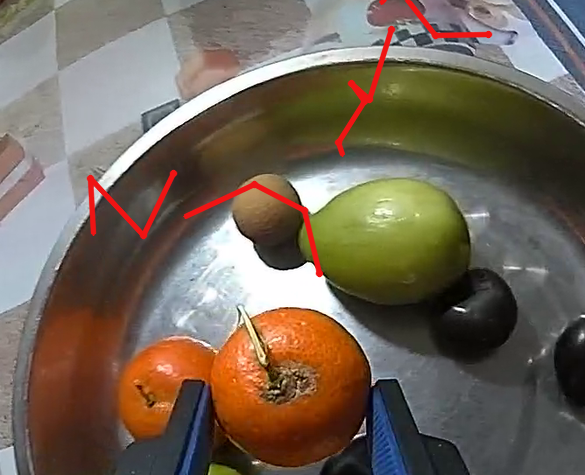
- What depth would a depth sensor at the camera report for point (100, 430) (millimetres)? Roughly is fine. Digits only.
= 181
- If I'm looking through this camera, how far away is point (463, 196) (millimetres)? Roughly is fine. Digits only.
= 187
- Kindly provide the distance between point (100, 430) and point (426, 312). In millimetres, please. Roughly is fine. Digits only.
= 126
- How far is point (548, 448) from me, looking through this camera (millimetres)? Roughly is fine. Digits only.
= 151
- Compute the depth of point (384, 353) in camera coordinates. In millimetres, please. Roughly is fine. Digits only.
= 177
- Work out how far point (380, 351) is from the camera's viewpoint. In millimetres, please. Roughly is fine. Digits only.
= 178
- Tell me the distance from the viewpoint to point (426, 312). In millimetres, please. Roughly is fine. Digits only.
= 179
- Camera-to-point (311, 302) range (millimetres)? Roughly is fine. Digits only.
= 190
